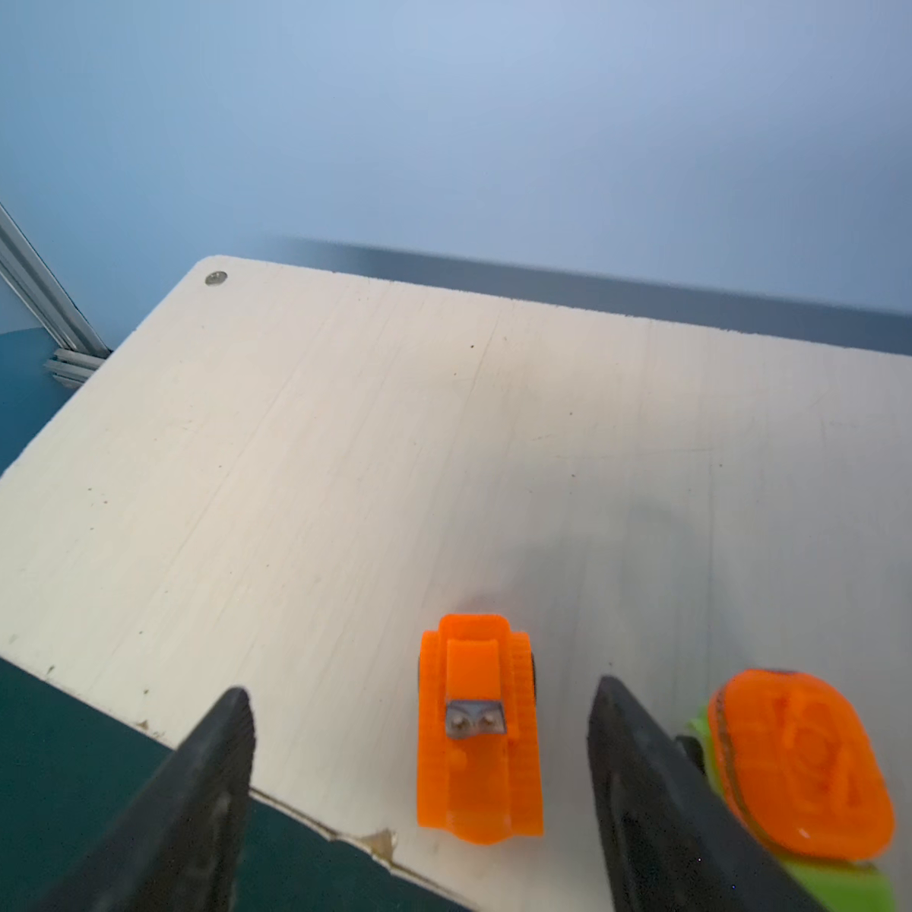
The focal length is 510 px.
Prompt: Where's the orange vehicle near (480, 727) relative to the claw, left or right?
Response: The orange vehicle near (480, 727) lies to the gripper's right.

